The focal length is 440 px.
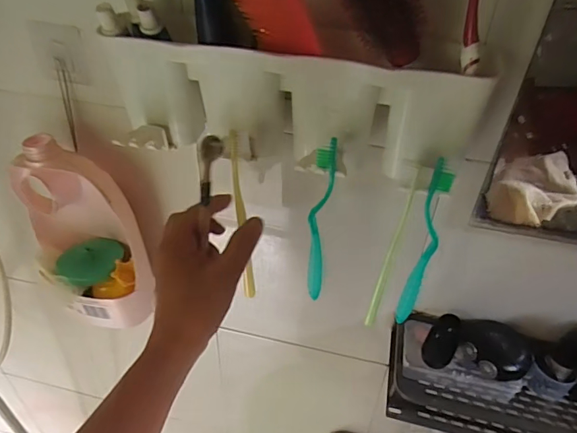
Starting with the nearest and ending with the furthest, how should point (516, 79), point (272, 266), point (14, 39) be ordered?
point (516, 79) → point (14, 39) → point (272, 266)

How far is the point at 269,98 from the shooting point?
0.362 m

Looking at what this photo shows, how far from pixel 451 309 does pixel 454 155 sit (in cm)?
23.9

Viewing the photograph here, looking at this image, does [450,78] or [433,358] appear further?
[433,358]

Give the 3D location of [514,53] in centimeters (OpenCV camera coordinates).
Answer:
(17.2, -12.3, 33.6)

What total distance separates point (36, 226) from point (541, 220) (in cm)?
73.5

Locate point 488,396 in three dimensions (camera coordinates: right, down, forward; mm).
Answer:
(224, 201, 495)

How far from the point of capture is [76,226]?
58.4 centimetres

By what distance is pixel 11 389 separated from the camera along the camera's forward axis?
3.158 ft

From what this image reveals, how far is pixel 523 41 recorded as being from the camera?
1.084 ft

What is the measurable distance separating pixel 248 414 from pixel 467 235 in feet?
3.843

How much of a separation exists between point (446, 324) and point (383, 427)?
29.7cm

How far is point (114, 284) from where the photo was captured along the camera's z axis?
1.749 ft

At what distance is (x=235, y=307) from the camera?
0.669 meters

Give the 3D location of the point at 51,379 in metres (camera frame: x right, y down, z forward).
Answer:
(-0.544, 0.373, 1.014)

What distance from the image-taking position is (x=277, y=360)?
4.713 ft

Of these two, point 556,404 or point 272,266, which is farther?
point 272,266

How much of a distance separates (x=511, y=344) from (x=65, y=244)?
21.90 inches

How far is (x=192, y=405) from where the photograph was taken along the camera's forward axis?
1429mm

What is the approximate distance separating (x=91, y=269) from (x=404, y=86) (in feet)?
1.391

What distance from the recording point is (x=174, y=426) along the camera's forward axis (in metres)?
1.413

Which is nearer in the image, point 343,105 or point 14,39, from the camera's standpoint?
point 343,105

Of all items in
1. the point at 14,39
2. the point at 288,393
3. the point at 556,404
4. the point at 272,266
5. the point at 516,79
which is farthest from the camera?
the point at 288,393
